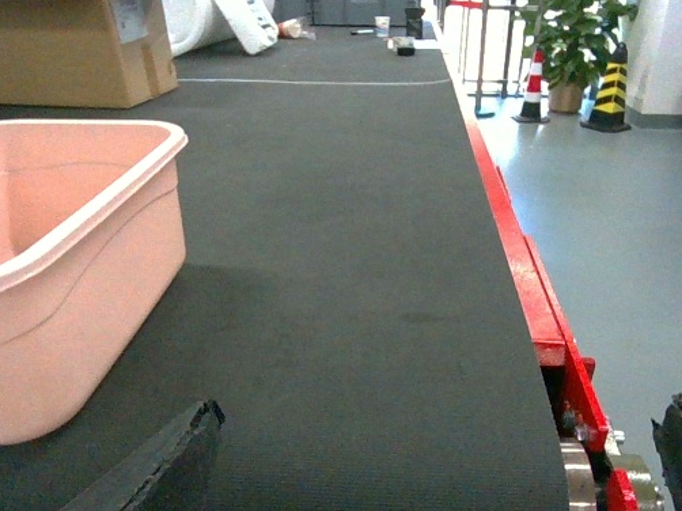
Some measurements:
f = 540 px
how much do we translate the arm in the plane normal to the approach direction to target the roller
12.2 cm to the right; 24.5 cm down.
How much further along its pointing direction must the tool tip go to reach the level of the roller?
17.8 cm.
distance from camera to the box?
33.3 cm.
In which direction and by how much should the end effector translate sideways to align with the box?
22.7 cm to the left.
